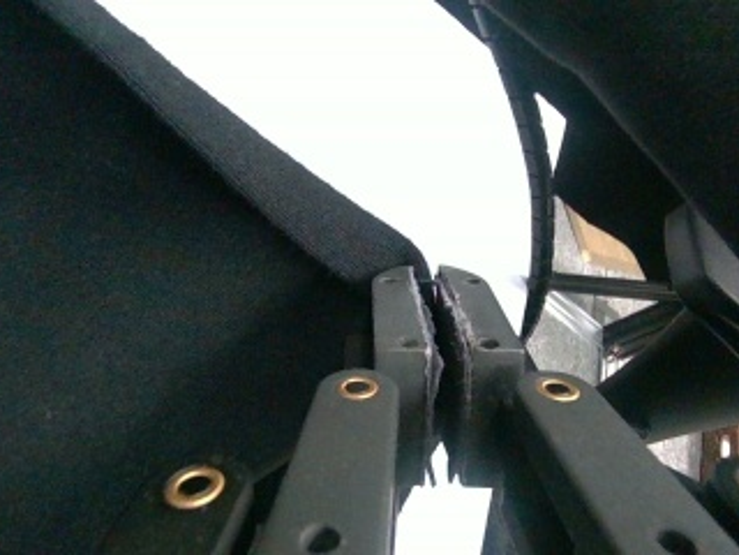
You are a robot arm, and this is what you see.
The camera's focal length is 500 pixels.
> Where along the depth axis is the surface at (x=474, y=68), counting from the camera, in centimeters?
It's roughly 32.3 centimeters from the lens.
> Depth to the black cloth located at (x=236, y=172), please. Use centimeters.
About 15.0 centimeters.
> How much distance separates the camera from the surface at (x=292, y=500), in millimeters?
Its depth is about 52 millimeters.
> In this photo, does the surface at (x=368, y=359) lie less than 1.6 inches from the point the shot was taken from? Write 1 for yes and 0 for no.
0
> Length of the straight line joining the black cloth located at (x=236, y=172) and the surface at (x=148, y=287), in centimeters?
The distance is about 4.5 centimeters.
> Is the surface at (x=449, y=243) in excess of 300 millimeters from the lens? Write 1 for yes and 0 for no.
0
